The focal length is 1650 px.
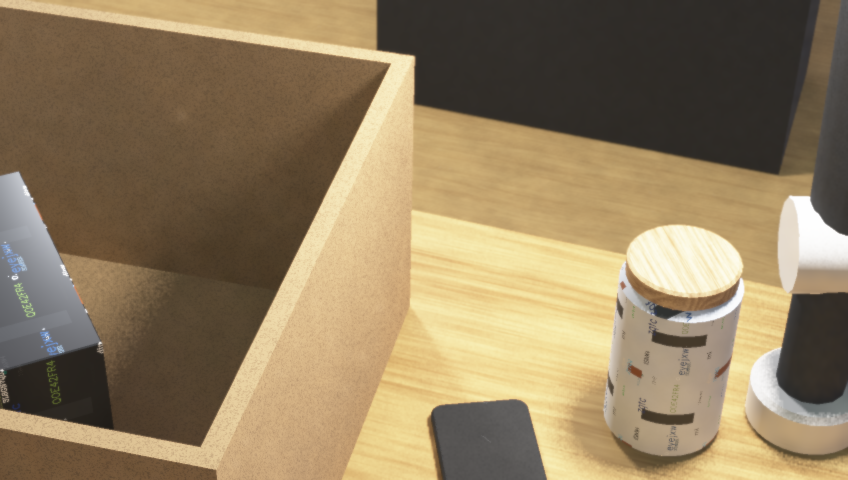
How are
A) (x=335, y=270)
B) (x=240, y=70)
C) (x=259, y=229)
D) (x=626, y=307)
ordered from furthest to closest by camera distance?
(x=259, y=229) → (x=240, y=70) → (x=626, y=307) → (x=335, y=270)

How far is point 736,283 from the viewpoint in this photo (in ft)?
3.449

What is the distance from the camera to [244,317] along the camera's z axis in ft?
4.033

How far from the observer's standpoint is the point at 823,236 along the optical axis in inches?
40.76

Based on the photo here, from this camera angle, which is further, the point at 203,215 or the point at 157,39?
the point at 203,215

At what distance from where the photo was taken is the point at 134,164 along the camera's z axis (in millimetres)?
1214

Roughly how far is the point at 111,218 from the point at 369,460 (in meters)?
0.292

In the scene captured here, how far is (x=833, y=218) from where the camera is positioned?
1.033 metres

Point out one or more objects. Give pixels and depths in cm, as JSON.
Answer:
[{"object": "jar", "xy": [673, 340], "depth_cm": 105.6}]

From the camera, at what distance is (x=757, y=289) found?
1271mm

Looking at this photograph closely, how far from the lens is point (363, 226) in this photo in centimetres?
104.3

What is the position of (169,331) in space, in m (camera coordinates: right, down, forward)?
(-0.188, 0.068, 1.215)

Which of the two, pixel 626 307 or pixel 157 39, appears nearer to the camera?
pixel 626 307

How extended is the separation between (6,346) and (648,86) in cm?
175.8

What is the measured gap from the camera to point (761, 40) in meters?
2.472

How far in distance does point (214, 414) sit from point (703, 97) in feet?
5.141

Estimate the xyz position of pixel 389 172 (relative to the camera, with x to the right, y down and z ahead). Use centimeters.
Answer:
(-2.3, -4.5, 109.5)

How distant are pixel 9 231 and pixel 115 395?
172 millimetres
